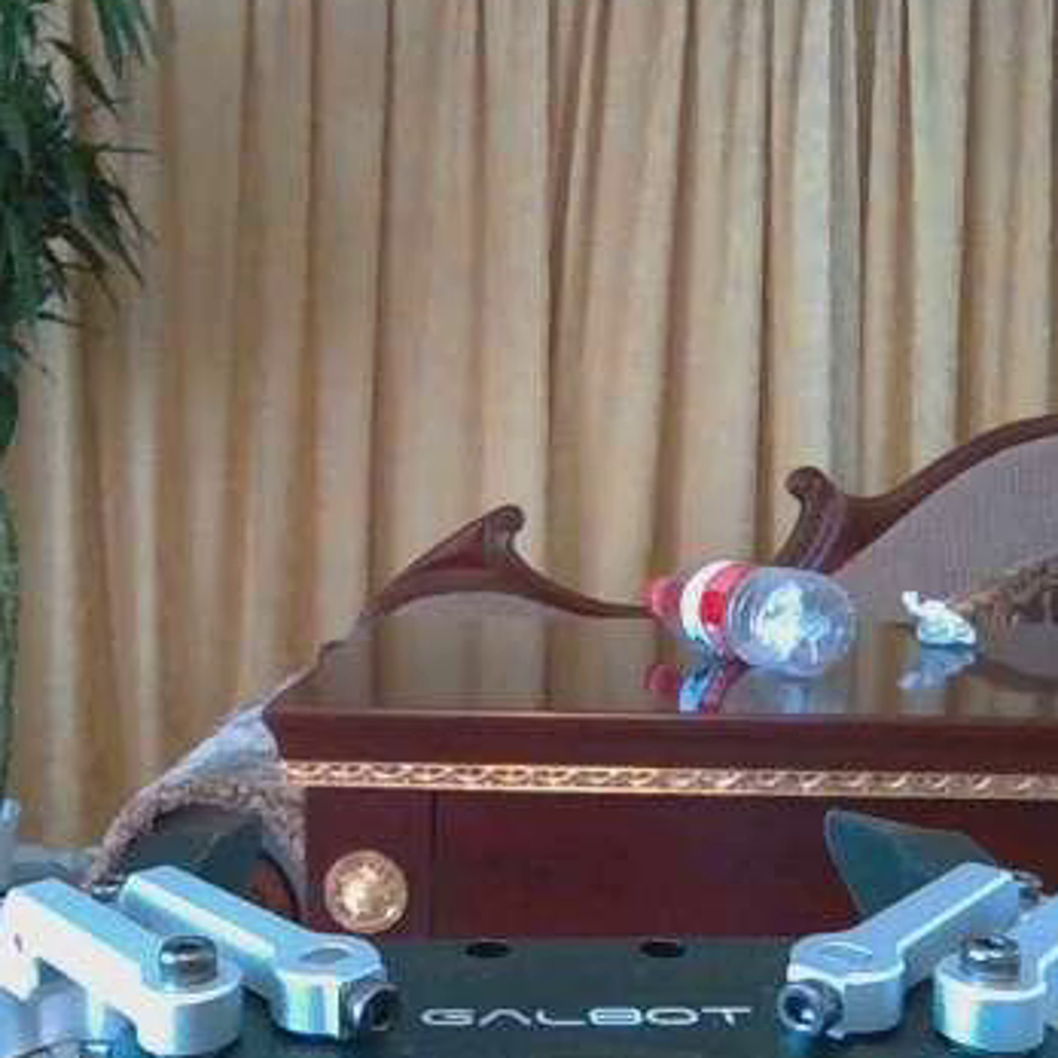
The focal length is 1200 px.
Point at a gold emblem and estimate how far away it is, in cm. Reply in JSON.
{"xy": [364, 885], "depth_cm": 62.1}
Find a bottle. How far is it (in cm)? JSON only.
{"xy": [782, 620], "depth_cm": 71.6}
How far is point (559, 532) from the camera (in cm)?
272.0
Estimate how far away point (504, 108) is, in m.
2.657
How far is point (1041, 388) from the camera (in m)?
2.689
